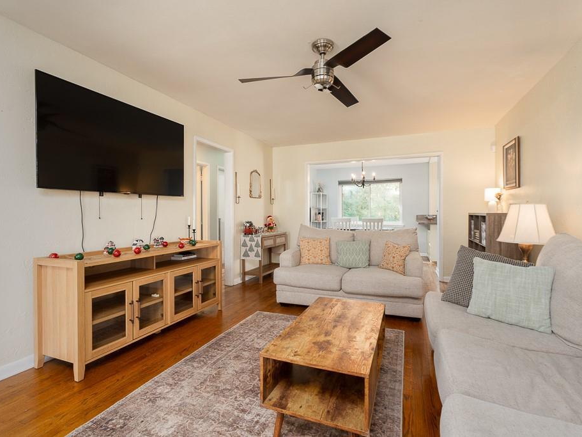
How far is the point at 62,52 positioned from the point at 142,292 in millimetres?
2065

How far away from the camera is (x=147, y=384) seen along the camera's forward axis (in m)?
1.94

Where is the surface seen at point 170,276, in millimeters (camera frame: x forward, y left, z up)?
(2793, 1145, -553)

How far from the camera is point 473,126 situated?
4.53 meters

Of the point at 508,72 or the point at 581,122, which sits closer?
the point at 581,122

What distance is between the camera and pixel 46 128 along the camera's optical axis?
7.07ft

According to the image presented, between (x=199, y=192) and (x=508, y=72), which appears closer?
(x=508, y=72)

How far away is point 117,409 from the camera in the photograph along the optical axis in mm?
1697

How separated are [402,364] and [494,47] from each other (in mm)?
2607

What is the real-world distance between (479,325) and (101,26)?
10.6 ft

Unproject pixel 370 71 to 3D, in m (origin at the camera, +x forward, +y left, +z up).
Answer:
(2.75, -0.75, 1.38)

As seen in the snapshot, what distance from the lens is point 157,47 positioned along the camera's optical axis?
2.36 meters

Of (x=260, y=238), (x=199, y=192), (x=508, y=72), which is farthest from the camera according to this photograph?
(x=199, y=192)

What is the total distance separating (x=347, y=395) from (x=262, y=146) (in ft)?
15.6

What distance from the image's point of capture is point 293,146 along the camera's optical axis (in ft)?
19.1

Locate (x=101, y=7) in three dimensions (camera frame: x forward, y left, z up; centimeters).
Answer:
(190, 123, 137)

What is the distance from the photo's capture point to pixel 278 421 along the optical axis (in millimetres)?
1448

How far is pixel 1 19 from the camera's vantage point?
202 centimetres

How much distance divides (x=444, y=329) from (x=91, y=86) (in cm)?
334

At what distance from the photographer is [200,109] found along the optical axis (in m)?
3.81

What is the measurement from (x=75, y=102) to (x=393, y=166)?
7263 millimetres

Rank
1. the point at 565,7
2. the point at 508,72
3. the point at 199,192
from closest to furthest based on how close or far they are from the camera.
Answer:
1. the point at 565,7
2. the point at 508,72
3. the point at 199,192

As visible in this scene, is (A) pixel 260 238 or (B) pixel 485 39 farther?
(A) pixel 260 238
